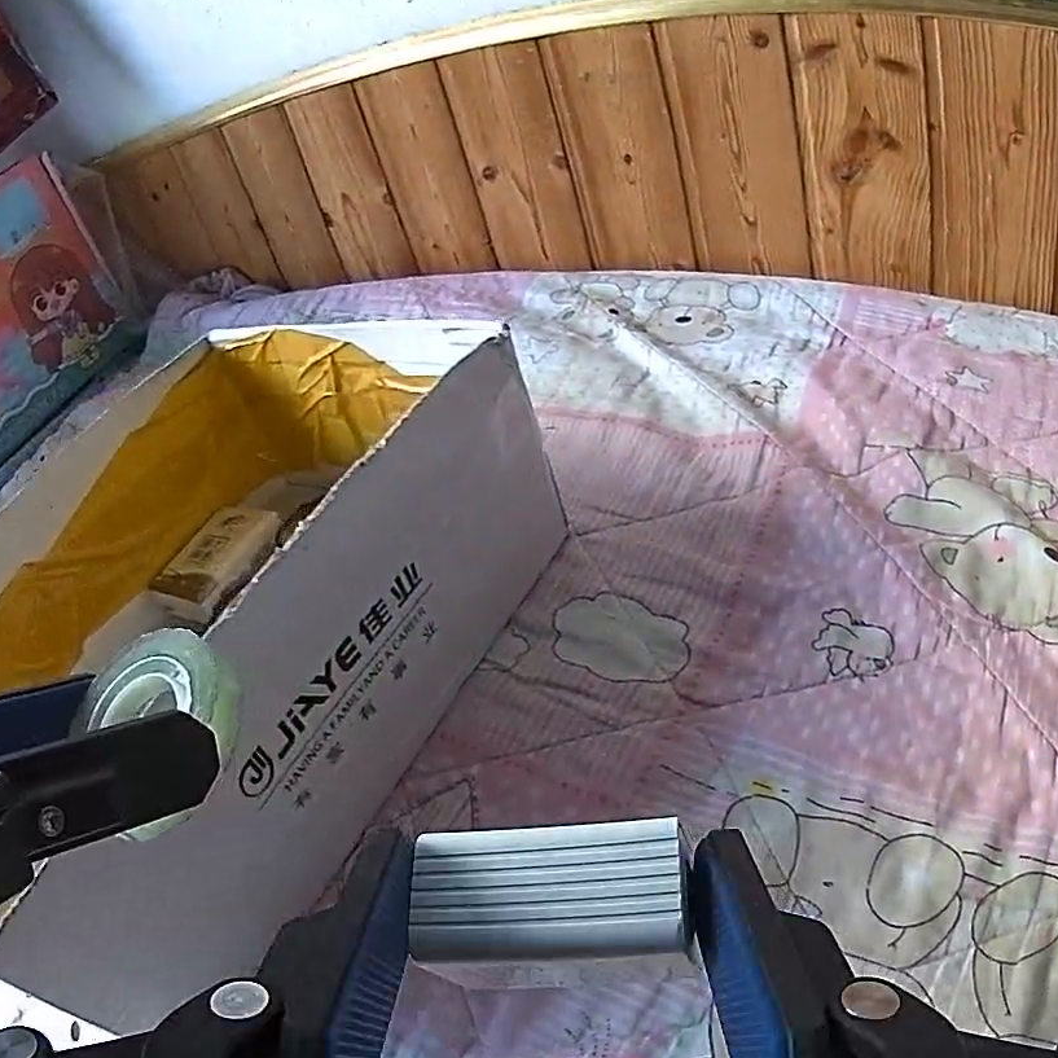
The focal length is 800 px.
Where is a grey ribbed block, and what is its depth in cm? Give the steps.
Pixel: (549, 885)
Edge pixels: (545, 826), (549, 961)
Size in the image = √((549 - 545)² + (961 - 826)²) = 135 px
True size ≈ 2.1 cm
Distance from the camera = focal length · true size / size in the image = 800 · 2.1 / 135 = 12.4 cm
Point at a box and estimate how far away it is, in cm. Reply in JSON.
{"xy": [412, 540], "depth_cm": 28.9}
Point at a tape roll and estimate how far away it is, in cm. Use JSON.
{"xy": [159, 688], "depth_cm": 16.0}
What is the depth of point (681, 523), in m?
0.39
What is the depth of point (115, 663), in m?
0.17
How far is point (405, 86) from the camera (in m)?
0.53
